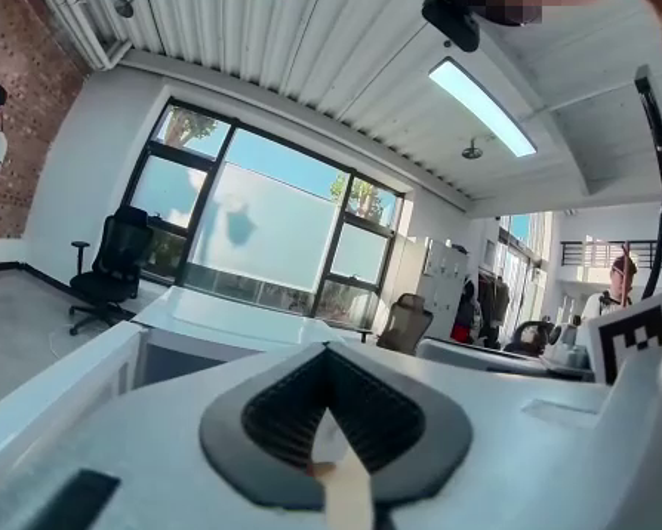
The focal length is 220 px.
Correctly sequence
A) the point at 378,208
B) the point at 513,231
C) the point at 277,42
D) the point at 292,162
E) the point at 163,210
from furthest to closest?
1. the point at 513,231
2. the point at 378,208
3. the point at 292,162
4. the point at 163,210
5. the point at 277,42

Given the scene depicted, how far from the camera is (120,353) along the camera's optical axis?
0.214 metres

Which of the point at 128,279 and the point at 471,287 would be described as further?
the point at 471,287

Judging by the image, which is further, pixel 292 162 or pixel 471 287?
pixel 471 287

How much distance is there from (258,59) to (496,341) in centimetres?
529.1

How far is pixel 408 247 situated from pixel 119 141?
12.091 ft

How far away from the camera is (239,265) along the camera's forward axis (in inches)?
98.74

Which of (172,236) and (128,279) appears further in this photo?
(172,236)

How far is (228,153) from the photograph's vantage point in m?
2.304

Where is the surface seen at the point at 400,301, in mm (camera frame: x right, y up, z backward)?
(768, -408, -2435)

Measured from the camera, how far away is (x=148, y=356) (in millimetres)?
288

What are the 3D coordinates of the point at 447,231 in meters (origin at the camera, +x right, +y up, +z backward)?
(1.831, 0.489, -3.264)

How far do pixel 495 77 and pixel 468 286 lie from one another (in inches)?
113.68

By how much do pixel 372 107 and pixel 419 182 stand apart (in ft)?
4.421

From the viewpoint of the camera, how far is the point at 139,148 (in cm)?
179.5

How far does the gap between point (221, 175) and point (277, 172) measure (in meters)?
0.688

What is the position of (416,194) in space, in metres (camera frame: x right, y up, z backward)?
(1.244, 0.988, -3.002)

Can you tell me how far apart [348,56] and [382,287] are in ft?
9.107

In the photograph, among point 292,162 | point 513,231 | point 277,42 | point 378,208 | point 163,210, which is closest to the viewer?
point 277,42

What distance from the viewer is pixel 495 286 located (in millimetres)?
3377

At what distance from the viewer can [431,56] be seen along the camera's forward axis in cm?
119.4

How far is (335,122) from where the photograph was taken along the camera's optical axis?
233.8 centimetres

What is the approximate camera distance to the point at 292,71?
1.675 meters
